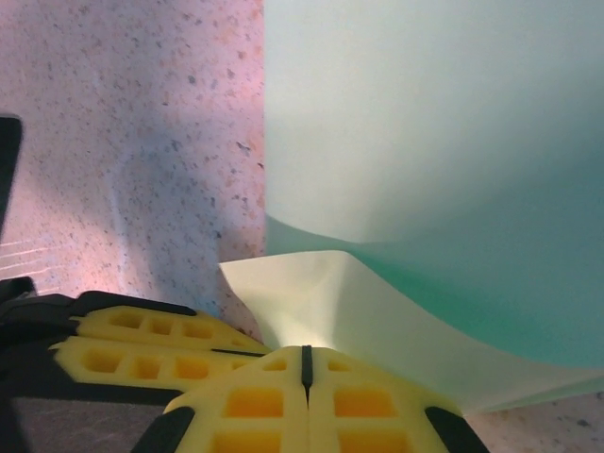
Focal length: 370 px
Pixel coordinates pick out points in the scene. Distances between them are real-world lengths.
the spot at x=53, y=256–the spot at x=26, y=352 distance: 22.9 cm.
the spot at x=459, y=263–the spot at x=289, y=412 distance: 4.5 cm.
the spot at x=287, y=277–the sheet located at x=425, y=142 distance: 5.7 cm.
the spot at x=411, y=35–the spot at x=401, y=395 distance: 7.0 cm.
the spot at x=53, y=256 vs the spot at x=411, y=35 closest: The spot at x=411, y=35.
